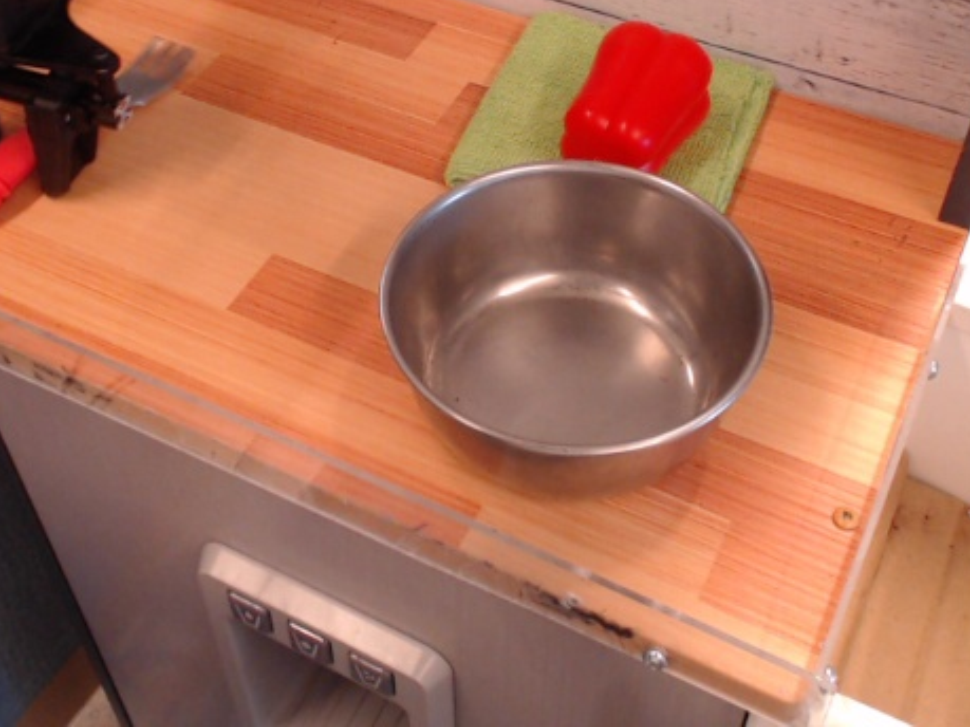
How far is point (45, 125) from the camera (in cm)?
47.5
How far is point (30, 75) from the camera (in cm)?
48.5
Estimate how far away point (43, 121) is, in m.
0.474
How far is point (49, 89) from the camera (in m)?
0.473
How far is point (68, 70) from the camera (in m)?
0.461
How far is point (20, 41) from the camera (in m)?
0.468
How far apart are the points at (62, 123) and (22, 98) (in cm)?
2.3
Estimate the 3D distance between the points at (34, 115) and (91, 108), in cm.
2.1
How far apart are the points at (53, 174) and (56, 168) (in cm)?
0.5
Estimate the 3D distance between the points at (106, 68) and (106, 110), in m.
0.018
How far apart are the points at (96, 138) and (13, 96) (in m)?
0.037
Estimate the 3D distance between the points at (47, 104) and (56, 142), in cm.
1.7
